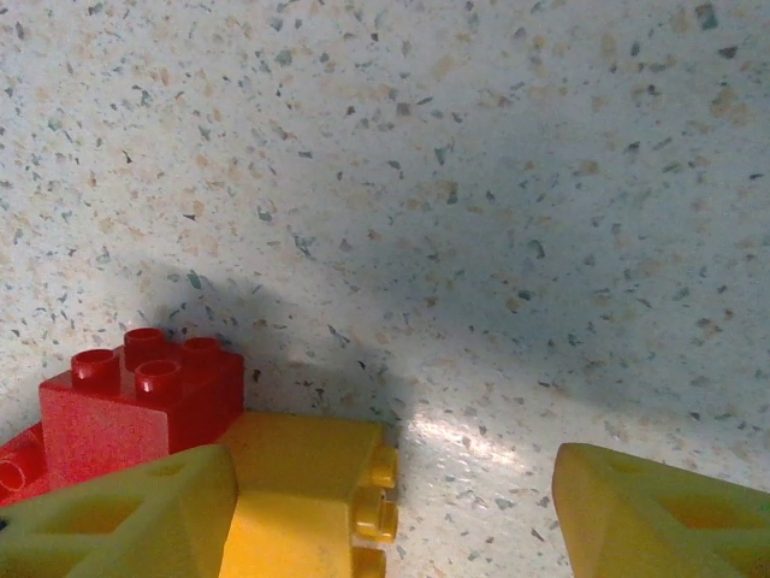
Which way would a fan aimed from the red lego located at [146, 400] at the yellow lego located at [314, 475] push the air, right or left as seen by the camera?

right

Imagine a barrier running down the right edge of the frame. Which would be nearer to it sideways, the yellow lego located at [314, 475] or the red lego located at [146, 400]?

the yellow lego

